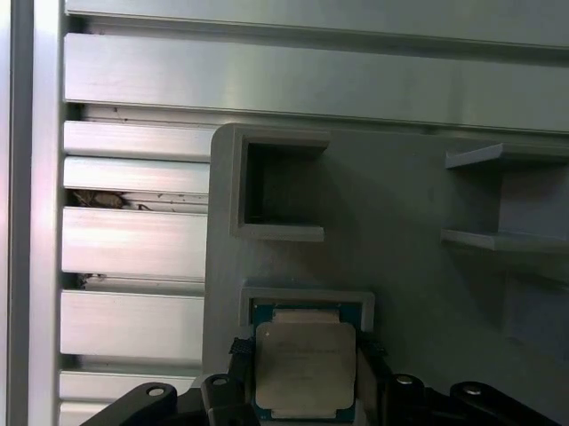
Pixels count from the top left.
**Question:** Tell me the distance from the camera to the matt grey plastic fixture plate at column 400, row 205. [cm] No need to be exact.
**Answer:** The matt grey plastic fixture plate at column 400, row 205 sits about 16 centimetres away.

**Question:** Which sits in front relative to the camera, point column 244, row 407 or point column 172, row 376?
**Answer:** Point column 244, row 407 is the nearer one.

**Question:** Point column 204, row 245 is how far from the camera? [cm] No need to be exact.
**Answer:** Roughly 17 centimetres.

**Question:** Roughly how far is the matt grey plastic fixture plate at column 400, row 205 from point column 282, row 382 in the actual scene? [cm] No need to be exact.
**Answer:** 9 centimetres or so.

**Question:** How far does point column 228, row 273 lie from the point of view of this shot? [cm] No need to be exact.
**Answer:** Its depth is about 16 centimetres.

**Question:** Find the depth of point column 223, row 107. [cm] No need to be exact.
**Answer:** About 16 centimetres from the camera.

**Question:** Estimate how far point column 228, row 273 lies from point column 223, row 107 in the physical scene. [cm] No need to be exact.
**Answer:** Approximately 8 centimetres.

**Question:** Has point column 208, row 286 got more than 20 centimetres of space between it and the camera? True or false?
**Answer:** False

